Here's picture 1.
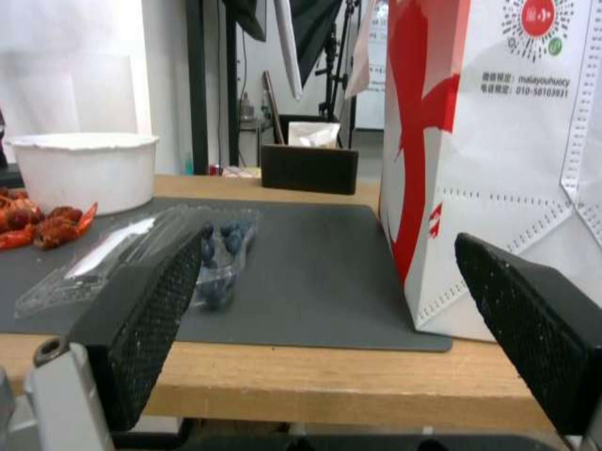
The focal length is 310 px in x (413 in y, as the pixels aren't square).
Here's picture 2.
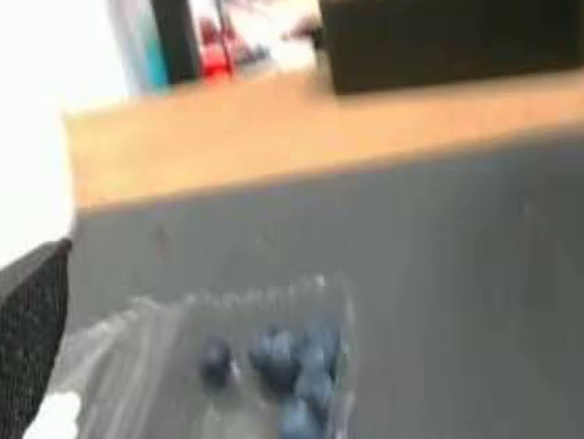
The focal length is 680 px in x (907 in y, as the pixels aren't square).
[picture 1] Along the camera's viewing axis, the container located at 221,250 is 371 mm out.
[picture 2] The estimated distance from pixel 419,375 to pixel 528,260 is 99 mm.
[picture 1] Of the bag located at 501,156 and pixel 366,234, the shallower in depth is the bag located at 501,156.
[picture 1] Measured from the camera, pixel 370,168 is 2941 mm away.
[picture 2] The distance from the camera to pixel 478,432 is 299 mm.
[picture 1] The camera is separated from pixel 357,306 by 296 mm.
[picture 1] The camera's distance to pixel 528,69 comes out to 204 mm.
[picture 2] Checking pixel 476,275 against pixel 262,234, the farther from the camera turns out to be pixel 262,234.
